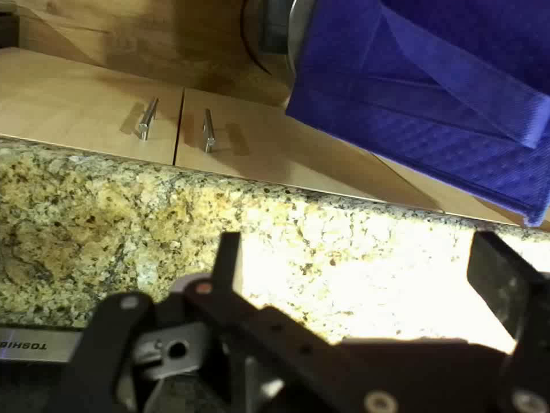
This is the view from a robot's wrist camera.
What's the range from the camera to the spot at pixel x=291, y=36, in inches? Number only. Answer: 22.9
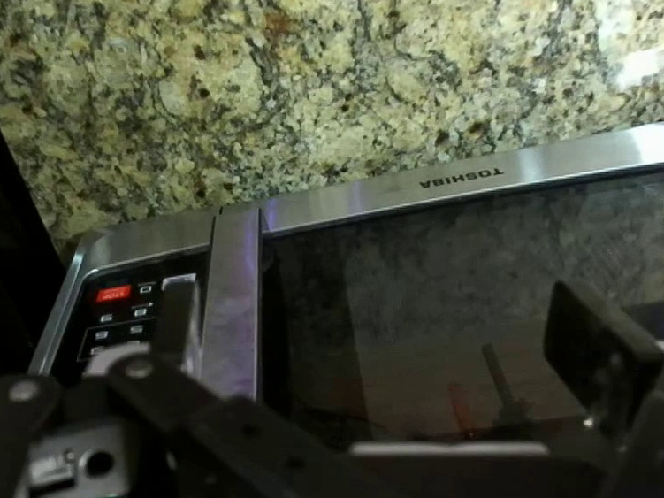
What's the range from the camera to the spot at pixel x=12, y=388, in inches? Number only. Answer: 3.9
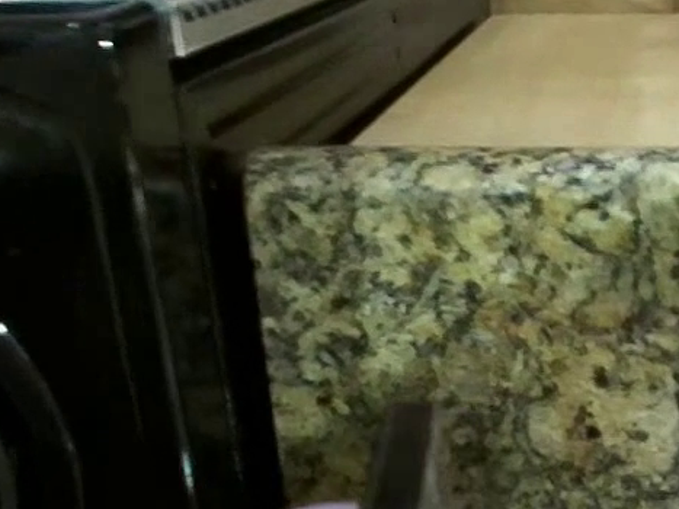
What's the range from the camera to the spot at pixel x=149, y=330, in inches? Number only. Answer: 16.1
